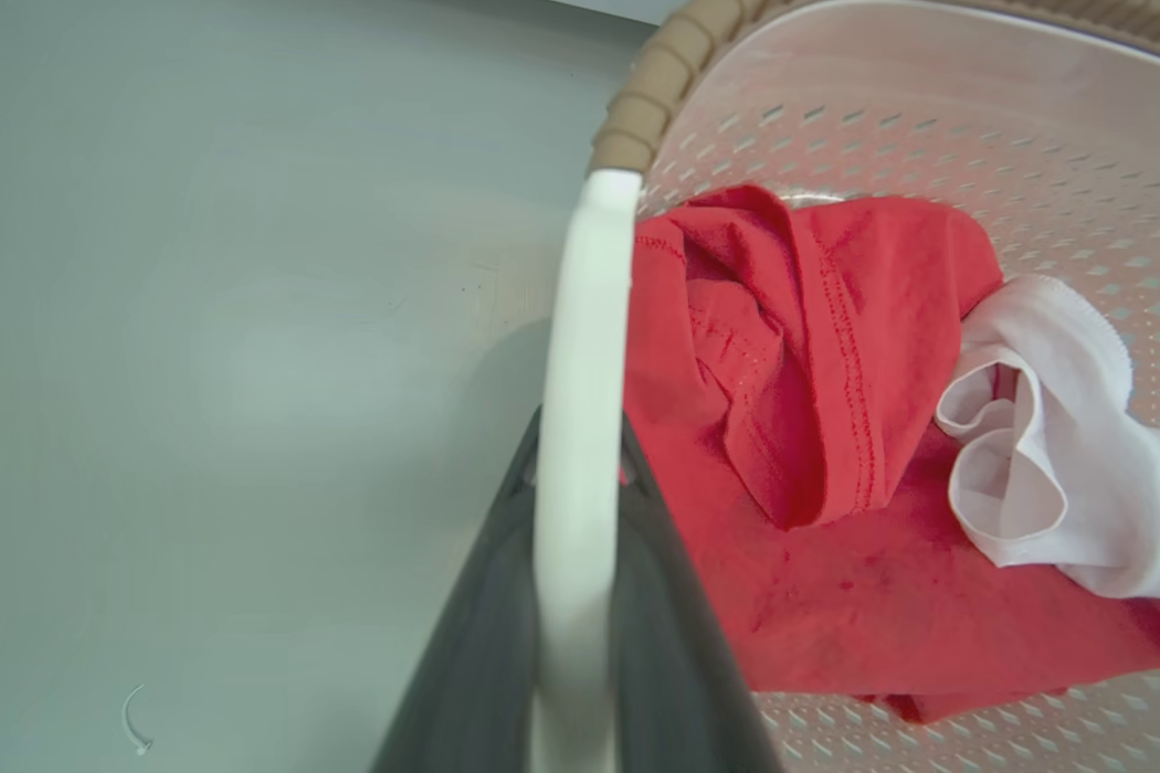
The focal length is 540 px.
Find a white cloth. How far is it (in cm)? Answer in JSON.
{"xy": [1084, 495], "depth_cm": 16.7}
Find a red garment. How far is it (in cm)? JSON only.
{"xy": [799, 307], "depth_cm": 16.8}
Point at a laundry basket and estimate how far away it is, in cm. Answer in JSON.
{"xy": [1035, 130], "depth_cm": 14.7}
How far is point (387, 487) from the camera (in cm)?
22.1
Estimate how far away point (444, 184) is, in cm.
22.3
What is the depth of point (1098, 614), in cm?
18.1
